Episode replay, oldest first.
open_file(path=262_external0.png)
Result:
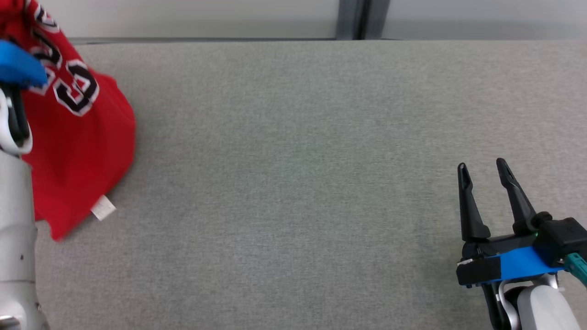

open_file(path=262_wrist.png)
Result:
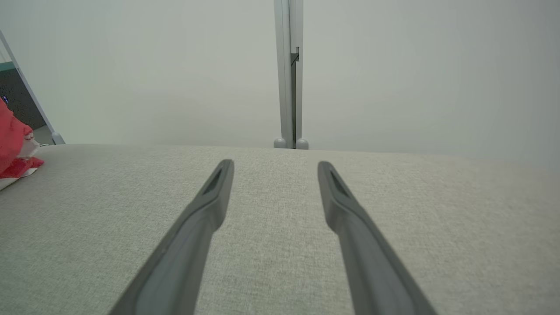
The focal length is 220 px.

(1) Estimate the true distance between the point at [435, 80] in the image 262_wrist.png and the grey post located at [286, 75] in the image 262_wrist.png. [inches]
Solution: About 14.4 inches
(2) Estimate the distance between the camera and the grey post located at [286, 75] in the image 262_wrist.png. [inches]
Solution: About 22.6 inches
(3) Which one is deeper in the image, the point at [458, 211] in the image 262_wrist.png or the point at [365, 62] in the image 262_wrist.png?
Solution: The point at [365, 62] in the image 262_wrist.png
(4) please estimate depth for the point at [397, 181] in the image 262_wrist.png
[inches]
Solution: About 10.7 inches
